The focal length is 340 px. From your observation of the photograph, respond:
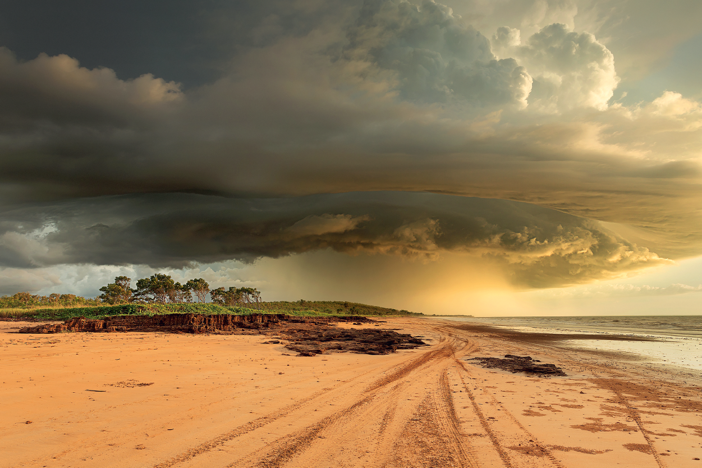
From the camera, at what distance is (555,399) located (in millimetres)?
9977

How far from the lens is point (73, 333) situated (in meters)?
25.5

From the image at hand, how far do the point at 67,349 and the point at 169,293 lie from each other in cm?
6453

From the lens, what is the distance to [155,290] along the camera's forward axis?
72.9m

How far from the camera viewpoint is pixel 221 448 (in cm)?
598

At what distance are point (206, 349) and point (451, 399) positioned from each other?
47.9 feet

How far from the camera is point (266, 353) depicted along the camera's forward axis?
18594 mm

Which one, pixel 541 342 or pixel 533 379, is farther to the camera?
pixel 541 342

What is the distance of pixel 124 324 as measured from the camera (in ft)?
105

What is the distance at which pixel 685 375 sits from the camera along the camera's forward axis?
1481cm

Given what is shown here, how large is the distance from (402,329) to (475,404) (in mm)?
34131

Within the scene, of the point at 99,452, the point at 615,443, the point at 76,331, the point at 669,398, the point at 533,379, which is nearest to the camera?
the point at 99,452

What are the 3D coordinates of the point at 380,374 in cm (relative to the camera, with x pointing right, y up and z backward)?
(116, -556, -1341)

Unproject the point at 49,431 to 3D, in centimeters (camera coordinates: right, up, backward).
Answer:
(-578, -380, -648)

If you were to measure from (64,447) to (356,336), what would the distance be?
23.1 metres

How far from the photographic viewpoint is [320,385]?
1108 centimetres

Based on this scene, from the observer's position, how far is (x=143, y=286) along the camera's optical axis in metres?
71.8

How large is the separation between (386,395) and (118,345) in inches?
665

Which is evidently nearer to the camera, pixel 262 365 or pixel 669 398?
pixel 669 398

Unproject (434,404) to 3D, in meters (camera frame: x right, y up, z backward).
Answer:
(2.28, -4.65, -9.20)

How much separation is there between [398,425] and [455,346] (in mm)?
17950

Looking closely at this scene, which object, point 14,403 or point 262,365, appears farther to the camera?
point 262,365

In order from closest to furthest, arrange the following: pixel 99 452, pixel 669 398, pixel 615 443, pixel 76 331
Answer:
pixel 99 452 < pixel 615 443 < pixel 669 398 < pixel 76 331
